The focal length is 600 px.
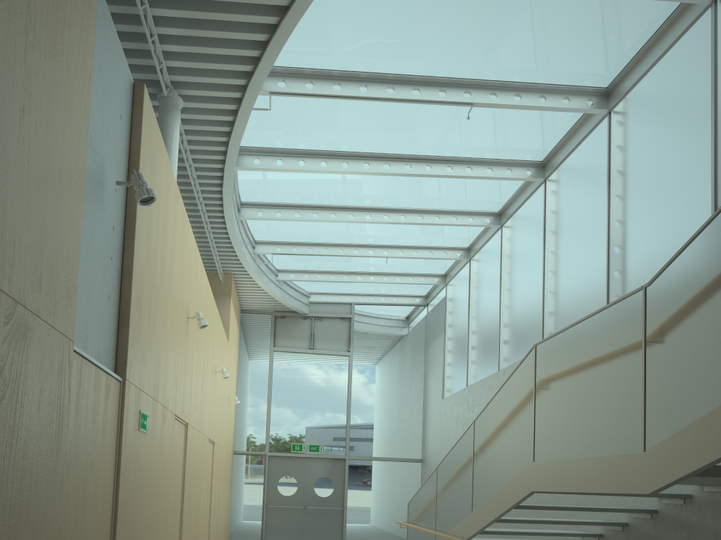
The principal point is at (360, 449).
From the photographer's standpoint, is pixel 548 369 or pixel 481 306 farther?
pixel 481 306

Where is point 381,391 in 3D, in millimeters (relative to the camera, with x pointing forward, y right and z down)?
(15201, 546, -1464)

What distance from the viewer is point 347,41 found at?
6.06 meters

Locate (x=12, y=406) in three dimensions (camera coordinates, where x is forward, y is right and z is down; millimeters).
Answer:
(2295, -1336, -162)

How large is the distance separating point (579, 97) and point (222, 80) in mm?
4130

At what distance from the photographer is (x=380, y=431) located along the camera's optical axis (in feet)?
49.6

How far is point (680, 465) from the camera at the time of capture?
3175 mm

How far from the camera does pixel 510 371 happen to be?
967cm

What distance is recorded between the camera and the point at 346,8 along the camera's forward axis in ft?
18.5

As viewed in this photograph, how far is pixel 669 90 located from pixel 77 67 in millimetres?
5710

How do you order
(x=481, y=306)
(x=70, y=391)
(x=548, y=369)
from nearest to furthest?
1. (x=70, y=391)
2. (x=548, y=369)
3. (x=481, y=306)

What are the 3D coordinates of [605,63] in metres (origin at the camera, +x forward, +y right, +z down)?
(6.54, 2.68, -4.22)

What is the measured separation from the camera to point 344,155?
8.30m

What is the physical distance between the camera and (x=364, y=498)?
14972 millimetres

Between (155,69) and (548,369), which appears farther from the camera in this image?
(155,69)

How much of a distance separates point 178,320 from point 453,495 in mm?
3694

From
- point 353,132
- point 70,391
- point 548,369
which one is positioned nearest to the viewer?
point 70,391

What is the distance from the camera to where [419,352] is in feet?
50.6

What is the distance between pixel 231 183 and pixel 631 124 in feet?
16.1

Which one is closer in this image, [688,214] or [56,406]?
[56,406]

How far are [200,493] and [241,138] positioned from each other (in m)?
4.51

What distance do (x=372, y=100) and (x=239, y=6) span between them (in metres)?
2.04

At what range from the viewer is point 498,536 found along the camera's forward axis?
986 cm
